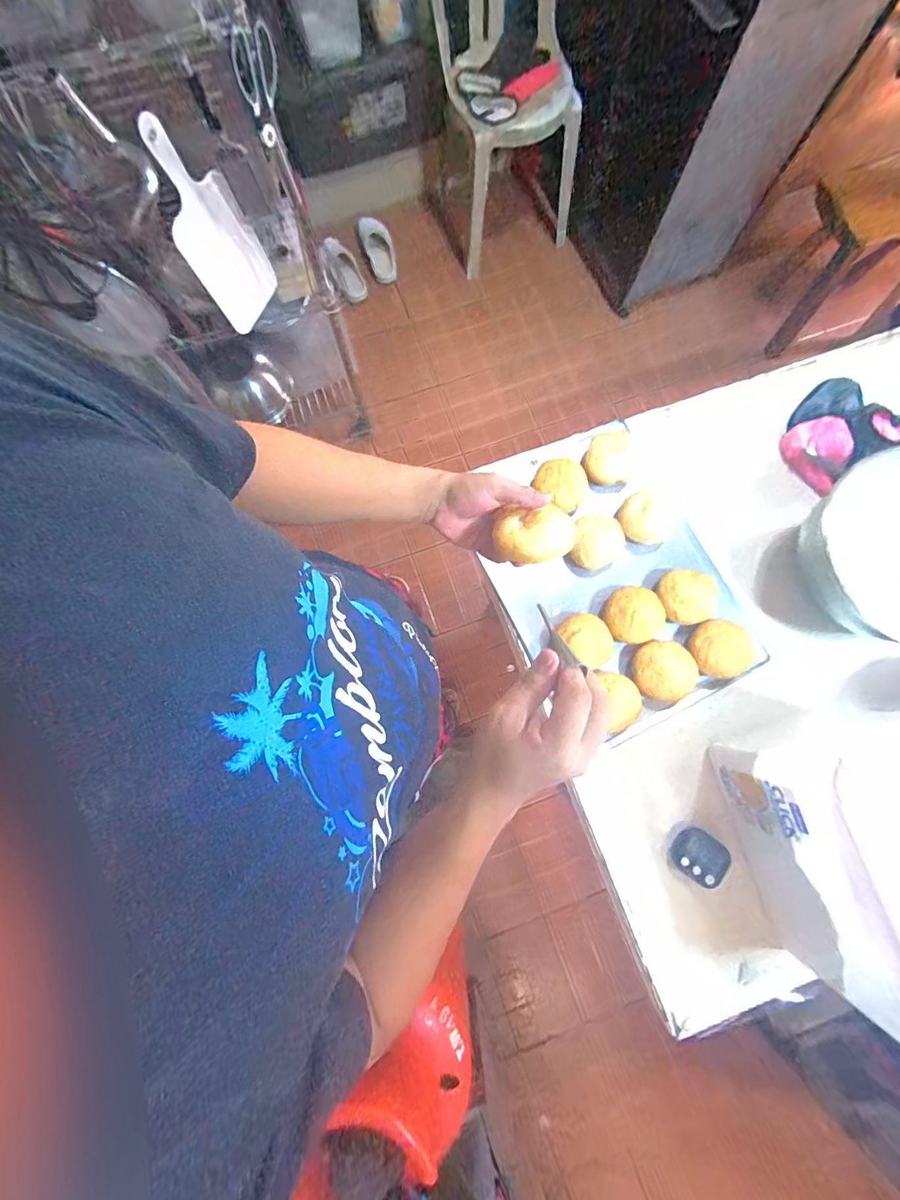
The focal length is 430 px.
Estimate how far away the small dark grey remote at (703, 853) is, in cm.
59.7
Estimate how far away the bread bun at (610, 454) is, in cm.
68.4
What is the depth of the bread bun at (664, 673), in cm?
63.2
